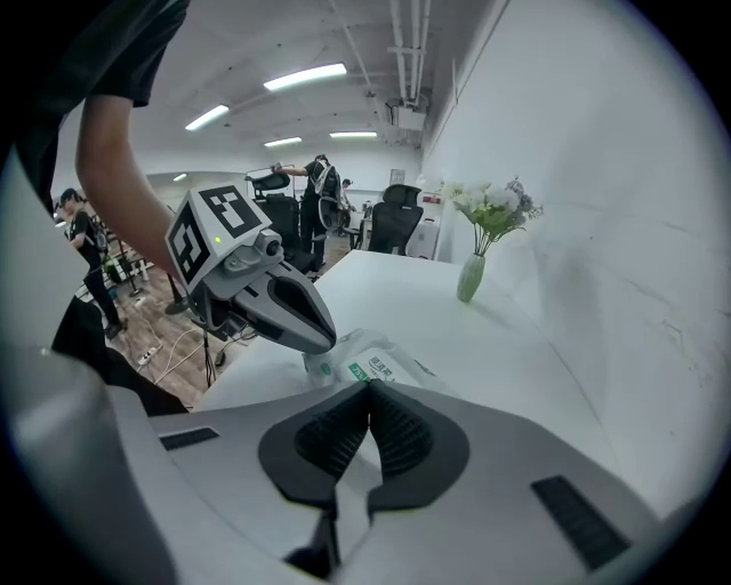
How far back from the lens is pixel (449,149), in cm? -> 153.6 cm.
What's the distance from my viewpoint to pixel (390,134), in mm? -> The camera is 3755 mm from pixel (390,134).
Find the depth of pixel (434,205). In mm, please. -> The camera is 1702 mm from pixel (434,205).
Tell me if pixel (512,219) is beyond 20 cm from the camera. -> Yes
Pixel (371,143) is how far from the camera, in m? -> About 4.101 m from the camera.
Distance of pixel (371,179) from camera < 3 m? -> No
